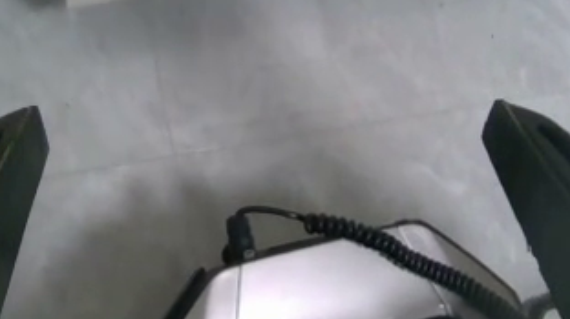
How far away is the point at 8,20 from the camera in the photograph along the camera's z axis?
0.771 meters

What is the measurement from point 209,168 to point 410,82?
0.360 meters

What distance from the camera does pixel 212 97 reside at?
857 millimetres

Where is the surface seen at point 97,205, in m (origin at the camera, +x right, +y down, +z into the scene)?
(-0.249, 0.060, 0.771)

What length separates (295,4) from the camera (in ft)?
3.059

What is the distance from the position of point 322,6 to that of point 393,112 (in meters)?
0.200

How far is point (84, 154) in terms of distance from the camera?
30.69 inches

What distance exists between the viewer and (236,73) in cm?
87.9

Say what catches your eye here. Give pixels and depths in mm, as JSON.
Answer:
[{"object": "grey tiled floor", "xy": [245, 88], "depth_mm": 878}]

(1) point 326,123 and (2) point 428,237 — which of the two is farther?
(1) point 326,123

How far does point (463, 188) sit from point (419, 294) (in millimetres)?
374

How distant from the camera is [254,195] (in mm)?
845

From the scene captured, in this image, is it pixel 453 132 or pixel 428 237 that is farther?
pixel 453 132

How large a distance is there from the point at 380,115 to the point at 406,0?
209 mm

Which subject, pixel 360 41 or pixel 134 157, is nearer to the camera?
pixel 134 157

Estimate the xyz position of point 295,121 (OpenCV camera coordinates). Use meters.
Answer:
(0.012, -0.058, 0.892)

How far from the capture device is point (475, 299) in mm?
628

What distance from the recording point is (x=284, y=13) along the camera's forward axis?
0.922m
